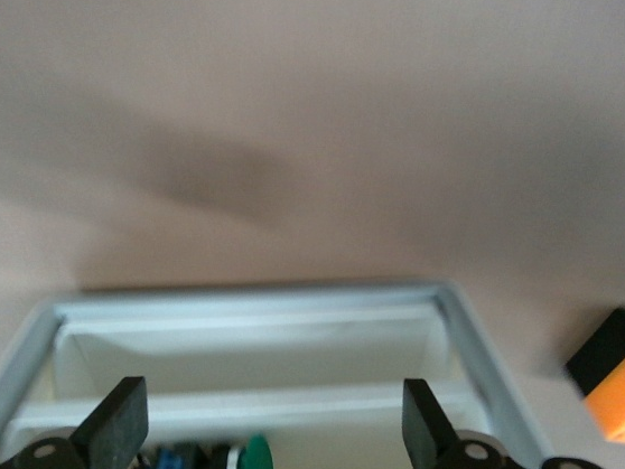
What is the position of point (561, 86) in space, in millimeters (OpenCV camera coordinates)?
(136, -81, 239)

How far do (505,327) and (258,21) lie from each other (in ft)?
0.928

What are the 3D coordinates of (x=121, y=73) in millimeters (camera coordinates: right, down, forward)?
(-99, -84, 222)

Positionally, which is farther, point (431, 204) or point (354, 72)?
point (431, 204)

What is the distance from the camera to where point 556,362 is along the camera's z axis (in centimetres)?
36.9

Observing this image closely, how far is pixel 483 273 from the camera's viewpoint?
0.310 m

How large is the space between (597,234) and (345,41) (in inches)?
8.47

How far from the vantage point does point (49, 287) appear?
0.297m

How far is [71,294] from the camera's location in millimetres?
301

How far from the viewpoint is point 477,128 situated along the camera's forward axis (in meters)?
0.249

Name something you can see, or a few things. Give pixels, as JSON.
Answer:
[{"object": "drawer", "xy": [249, 352]}]

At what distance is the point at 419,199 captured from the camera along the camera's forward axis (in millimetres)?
274

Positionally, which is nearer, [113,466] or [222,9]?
[113,466]

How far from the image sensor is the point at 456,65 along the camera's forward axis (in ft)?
0.753

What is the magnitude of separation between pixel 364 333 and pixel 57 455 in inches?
8.73

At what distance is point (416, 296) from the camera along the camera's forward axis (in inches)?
11.82

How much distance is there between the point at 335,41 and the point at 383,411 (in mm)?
198

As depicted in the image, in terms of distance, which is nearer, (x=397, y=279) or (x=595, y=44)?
(x=595, y=44)
